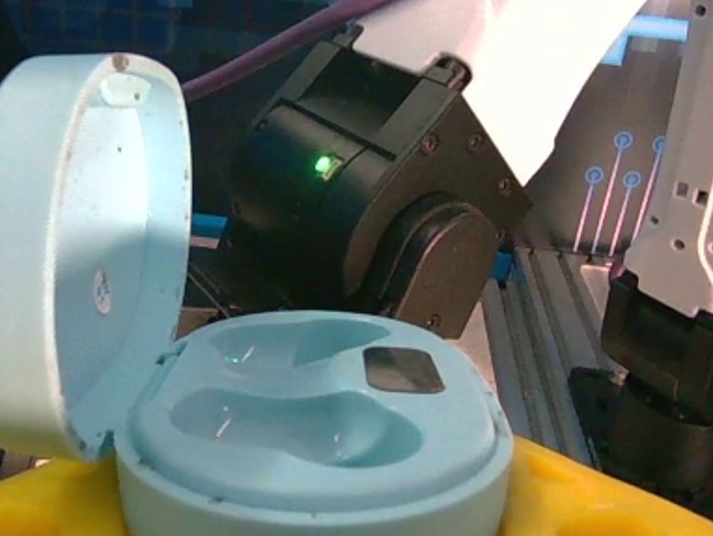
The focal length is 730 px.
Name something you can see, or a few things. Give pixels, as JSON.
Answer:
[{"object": "lid", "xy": [71, 264]}]

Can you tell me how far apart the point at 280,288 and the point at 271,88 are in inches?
20.43

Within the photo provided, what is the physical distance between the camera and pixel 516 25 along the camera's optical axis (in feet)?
0.663

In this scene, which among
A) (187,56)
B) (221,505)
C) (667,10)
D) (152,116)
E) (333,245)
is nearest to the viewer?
(221,505)

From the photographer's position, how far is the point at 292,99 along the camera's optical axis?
227mm

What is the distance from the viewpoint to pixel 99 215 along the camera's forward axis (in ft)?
0.315

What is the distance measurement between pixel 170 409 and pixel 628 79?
68.5 centimetres

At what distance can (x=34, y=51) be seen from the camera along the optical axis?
0.701m

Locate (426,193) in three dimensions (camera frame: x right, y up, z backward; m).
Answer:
(0.019, 0.020, -0.197)

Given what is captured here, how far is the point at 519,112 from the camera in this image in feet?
0.697

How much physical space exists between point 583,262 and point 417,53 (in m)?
0.580

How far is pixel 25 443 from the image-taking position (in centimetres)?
7.7

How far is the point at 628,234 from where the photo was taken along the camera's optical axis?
0.750 m

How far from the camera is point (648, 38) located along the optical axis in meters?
0.660

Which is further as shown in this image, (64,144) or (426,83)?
(426,83)

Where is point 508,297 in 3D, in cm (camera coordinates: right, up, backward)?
(14.0, -2.7, -69.1)

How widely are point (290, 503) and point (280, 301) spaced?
5.91 inches

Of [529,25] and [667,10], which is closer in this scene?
[529,25]
